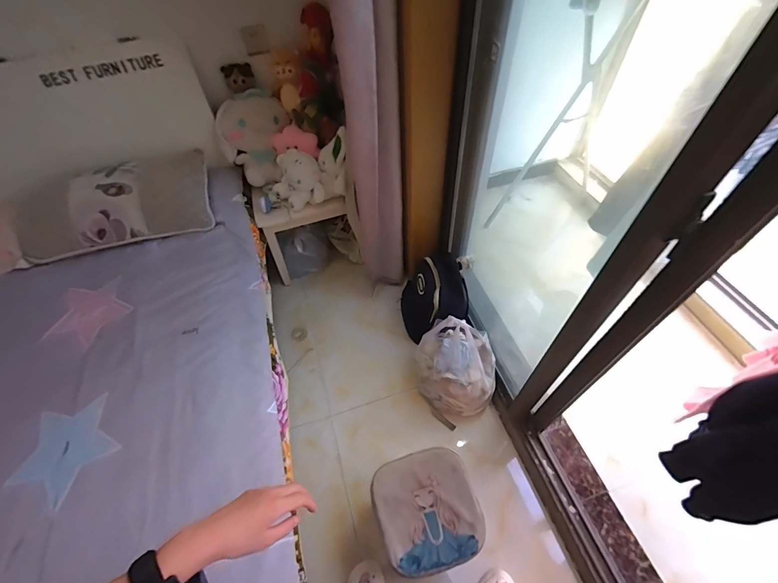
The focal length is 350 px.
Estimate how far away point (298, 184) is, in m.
1.304
